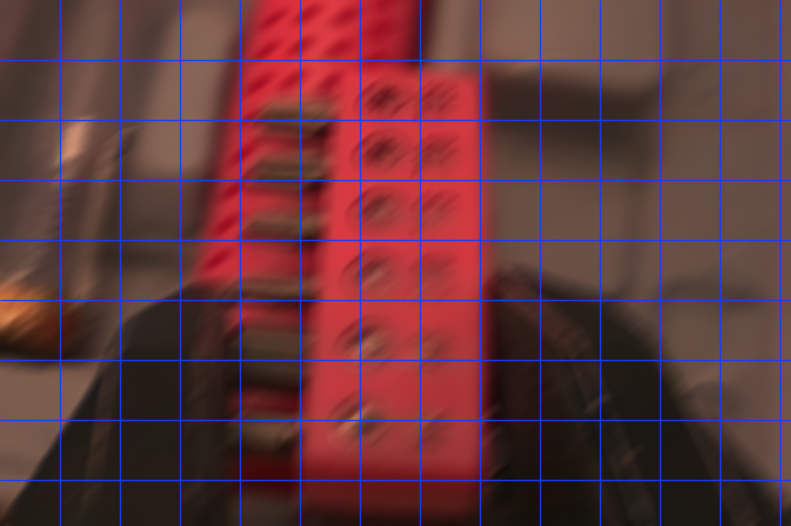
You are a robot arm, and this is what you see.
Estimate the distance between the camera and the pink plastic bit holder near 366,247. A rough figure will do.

98 millimeters

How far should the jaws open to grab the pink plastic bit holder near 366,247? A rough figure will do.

16 millimeters

